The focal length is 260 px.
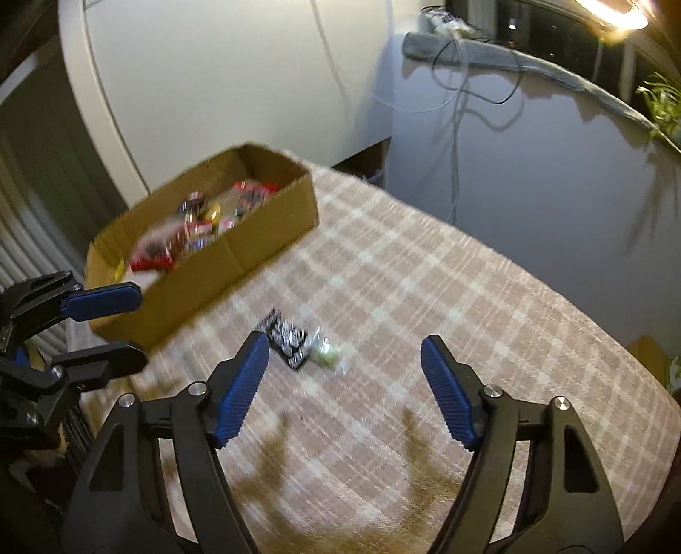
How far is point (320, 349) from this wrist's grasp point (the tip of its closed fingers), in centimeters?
7.0

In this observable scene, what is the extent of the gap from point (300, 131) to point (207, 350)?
45.4cm

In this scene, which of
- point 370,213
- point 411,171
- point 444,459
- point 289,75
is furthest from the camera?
point 411,171

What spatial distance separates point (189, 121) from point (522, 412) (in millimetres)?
475

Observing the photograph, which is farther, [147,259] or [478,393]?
[147,259]

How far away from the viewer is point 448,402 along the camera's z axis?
2.92 inches

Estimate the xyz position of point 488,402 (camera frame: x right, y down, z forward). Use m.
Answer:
(0.043, 0.039, 0.061)

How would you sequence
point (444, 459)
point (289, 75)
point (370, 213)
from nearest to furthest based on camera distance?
point (444, 459) < point (370, 213) < point (289, 75)

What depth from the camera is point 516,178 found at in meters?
0.48

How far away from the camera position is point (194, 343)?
0.653 ft

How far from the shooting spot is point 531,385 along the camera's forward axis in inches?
5.91

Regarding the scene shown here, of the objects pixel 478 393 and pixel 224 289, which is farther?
pixel 224 289

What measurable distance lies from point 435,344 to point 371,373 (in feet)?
0.31

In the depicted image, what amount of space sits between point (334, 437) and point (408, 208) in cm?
24.1

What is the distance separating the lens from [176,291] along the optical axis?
0.612 feet

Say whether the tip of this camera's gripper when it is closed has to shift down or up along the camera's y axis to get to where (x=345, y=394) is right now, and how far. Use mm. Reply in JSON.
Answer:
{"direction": "down", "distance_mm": 51}

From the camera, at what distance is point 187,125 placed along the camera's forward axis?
1.027ft

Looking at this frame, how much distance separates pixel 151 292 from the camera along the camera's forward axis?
0.548 ft

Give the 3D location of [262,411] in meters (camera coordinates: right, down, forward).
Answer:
(-0.057, 0.102, 0.164)

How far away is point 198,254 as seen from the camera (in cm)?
18.5

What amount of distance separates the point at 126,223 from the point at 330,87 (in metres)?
0.46

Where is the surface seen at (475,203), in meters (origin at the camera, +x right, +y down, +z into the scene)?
(0.354, -0.176, 0.619)

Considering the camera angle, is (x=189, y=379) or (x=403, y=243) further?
(x=403, y=243)

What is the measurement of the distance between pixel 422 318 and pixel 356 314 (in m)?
0.05

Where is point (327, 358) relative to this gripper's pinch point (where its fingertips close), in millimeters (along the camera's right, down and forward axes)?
(-12, 30, 59)

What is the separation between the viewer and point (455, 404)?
6.9cm

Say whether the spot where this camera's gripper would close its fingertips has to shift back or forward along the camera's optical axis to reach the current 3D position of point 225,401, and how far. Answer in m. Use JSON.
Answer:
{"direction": "back", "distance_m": 0.062}
